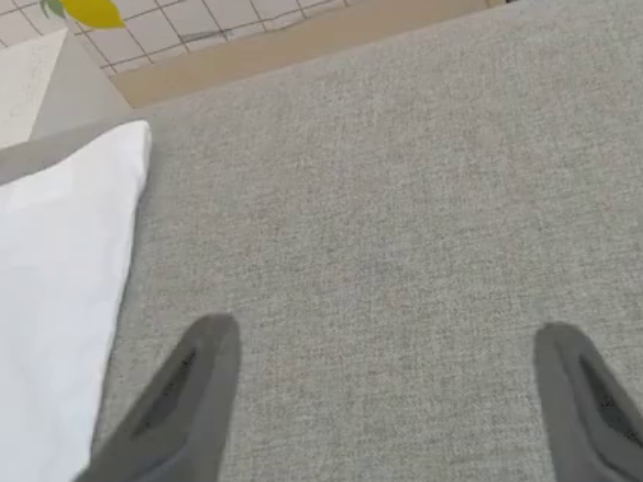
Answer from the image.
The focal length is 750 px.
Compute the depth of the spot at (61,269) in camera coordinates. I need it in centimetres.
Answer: approx. 26.8 cm
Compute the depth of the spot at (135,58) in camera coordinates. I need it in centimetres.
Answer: approx. 91.1 cm
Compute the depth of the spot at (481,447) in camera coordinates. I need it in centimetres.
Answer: approx. 16.9 cm
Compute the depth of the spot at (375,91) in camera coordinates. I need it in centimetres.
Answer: approx. 27.8 cm
